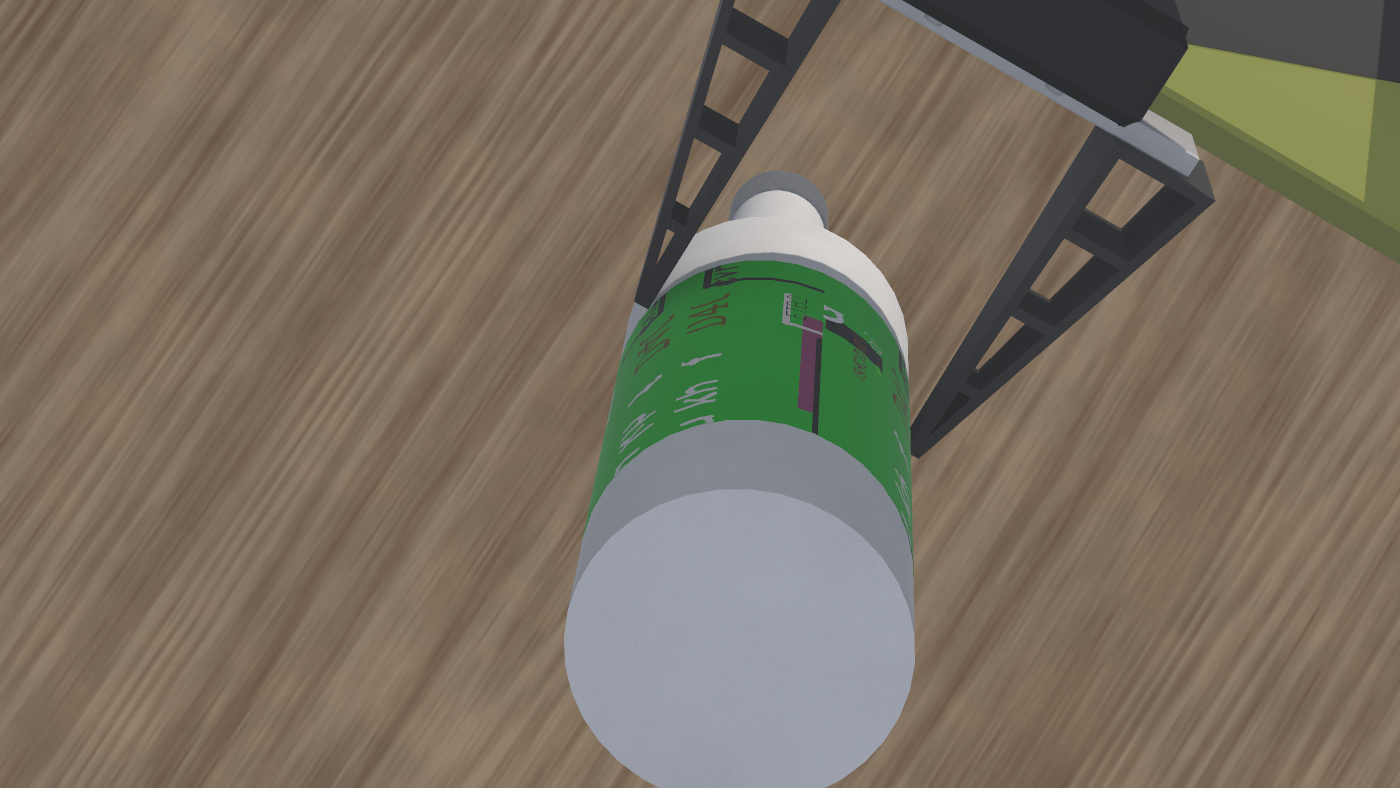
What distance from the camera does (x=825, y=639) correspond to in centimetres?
70.5

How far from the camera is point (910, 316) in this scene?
5.756ft

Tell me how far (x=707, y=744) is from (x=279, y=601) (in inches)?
40.29

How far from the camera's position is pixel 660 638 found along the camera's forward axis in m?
0.707

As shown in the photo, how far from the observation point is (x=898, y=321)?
0.860m

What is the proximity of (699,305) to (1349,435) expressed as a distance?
3.251 ft

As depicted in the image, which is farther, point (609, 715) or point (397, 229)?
point (397, 229)

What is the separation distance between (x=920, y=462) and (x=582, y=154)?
0.817ft

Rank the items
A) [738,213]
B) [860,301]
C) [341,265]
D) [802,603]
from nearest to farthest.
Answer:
[802,603] → [860,301] → [738,213] → [341,265]

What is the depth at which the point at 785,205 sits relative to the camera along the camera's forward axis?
0.952 metres

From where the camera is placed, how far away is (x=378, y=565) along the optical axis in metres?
1.720

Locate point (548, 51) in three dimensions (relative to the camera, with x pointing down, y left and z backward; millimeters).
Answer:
(-187, 83, -1792)

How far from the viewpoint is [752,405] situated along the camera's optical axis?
2.424 feet

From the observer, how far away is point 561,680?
67.10 inches

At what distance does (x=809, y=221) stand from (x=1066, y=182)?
13.4 centimetres

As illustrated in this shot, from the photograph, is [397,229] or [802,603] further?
[397,229]

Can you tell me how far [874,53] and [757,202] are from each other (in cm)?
84.8

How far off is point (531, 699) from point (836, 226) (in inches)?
11.96

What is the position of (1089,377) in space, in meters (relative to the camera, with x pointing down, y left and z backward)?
(-0.009, -0.208, -1.746)

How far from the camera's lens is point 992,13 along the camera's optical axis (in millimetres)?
780

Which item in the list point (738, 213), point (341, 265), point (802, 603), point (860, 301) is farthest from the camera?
point (341, 265)

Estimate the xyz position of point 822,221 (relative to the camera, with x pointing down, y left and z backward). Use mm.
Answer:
(-51, -36, -970)
